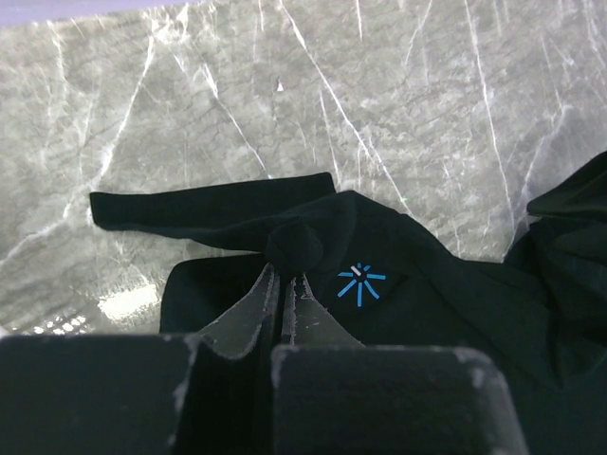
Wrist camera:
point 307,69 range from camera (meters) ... 0.347
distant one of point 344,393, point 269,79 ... point 269,79
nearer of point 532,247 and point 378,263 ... point 378,263
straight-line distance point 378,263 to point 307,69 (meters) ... 0.192
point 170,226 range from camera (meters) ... 0.287
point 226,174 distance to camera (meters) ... 0.307
